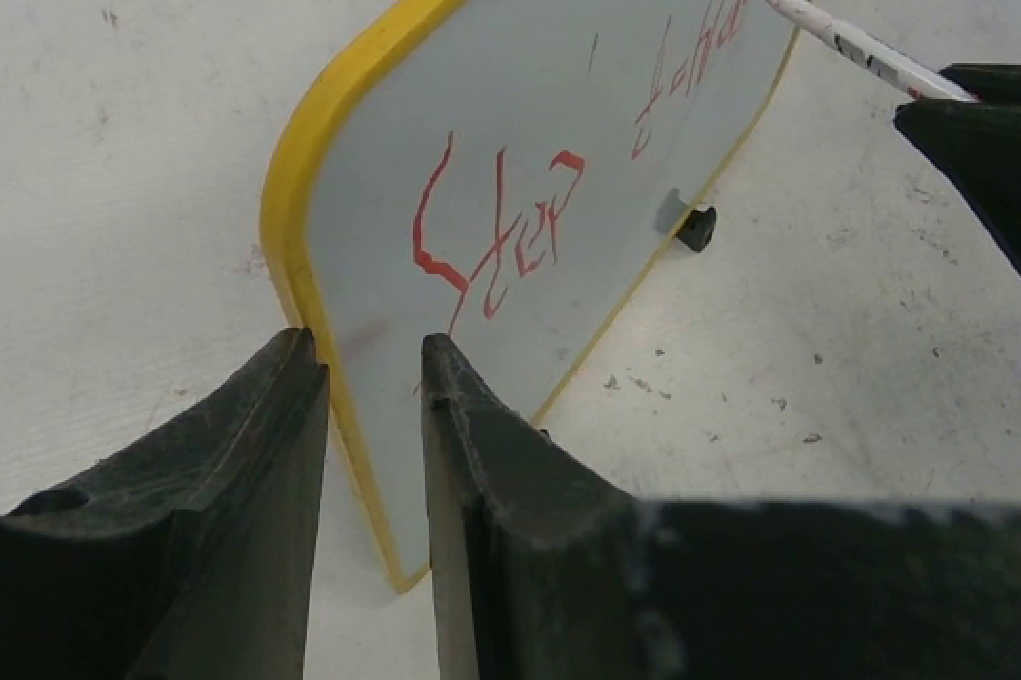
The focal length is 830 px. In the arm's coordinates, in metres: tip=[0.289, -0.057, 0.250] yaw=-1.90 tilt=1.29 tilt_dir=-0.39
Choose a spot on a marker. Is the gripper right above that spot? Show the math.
Marker: at (840, 33)
Where the gripper would land: (337, 395)
Offset right in the image ≈ 0.171 m
Offset up in the image ≈ 0.139 m
Image right, in the arm's axes = (cos(yaw), sin(yaw)) = (cos(-1.90), sin(-1.90)) = (-0.323, -0.946)
Image up, in the arm's axes = (-sin(yaw), cos(yaw)) = (0.946, -0.323)
Move = offset right · image right + offset up · image up = 0.171 · (-0.323, -0.946) + 0.139 · (0.946, -0.323) = (0.076, -0.207) m
Target = tip + move = (0.289, -0.057) + (0.076, -0.207) = (0.365, -0.264) m
Length of the move = √(0.076² + (-0.207)²) = 0.221 m
Lined up (within 0.02 m)? 0.221 ≥ 0.02, so no
